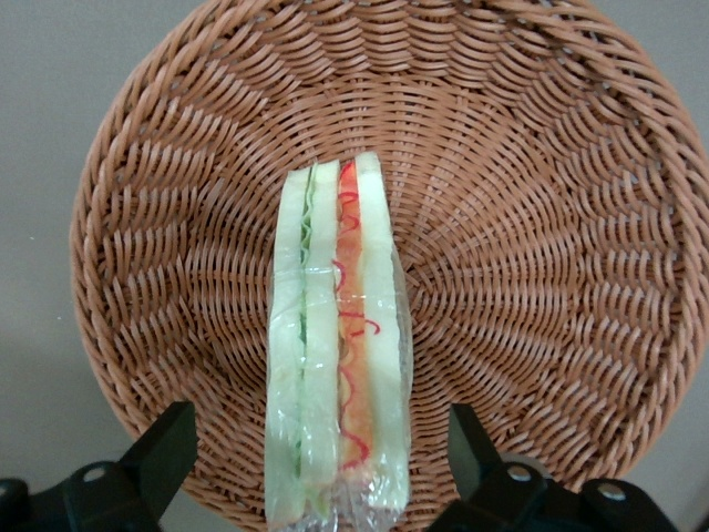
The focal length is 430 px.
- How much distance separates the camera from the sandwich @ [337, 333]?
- 15.9 cm
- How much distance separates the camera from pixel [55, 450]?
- 28.7 cm
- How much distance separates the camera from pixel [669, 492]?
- 28.0 cm
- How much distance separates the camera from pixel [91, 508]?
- 9.2 cm
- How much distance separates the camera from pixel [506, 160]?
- 21.8 cm
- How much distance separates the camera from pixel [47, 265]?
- 25.5 cm
